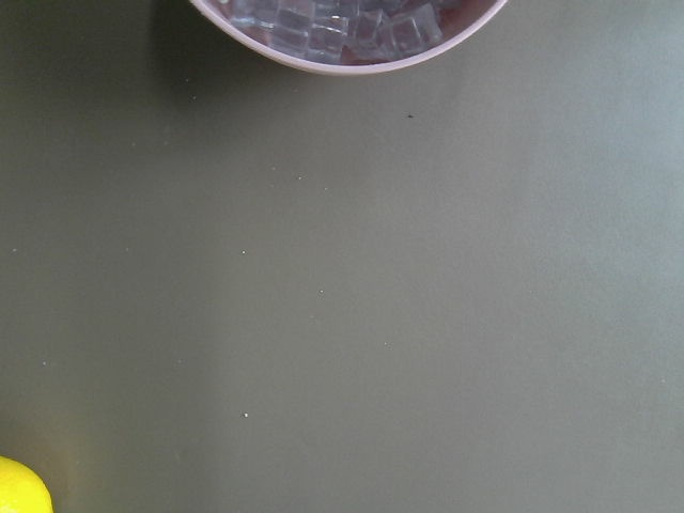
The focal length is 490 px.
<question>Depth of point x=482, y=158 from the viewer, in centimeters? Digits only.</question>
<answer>34.2</answer>
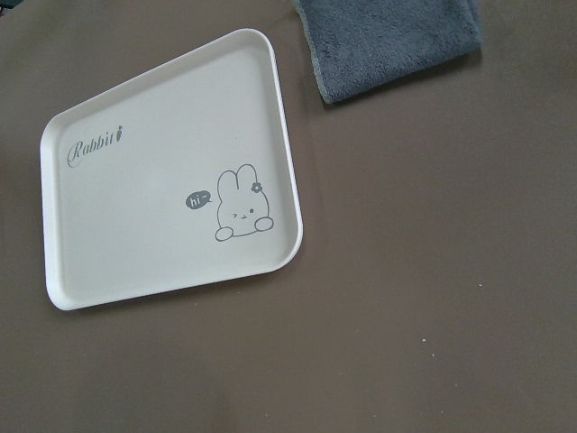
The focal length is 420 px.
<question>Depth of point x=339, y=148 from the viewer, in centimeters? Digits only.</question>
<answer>33.9</answer>
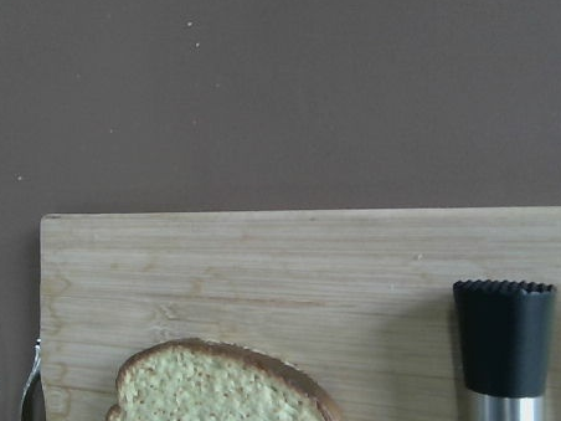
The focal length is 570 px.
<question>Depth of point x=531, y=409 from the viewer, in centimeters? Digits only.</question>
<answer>19.1</answer>
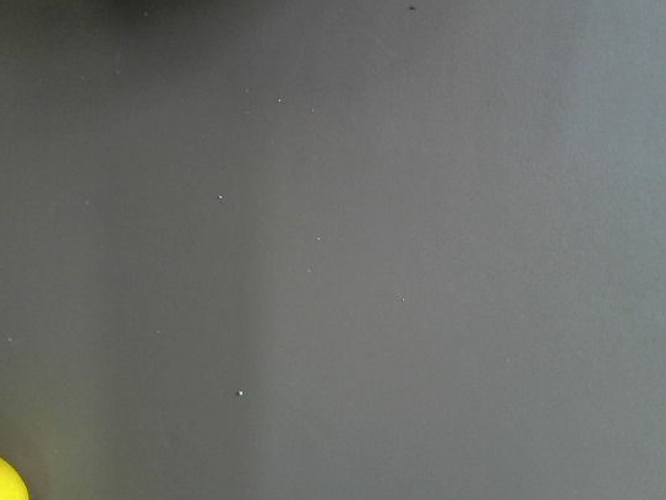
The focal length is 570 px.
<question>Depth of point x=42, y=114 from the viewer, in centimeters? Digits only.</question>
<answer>31.2</answer>
